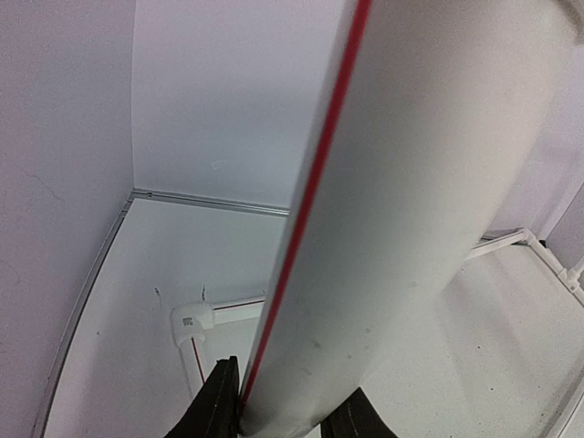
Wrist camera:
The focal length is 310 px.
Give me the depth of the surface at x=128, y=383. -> 27.0 centimeters.
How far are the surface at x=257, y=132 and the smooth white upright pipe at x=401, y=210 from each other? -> 49.1 centimeters.
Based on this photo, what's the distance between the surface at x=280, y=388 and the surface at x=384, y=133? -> 5.8 centimeters.
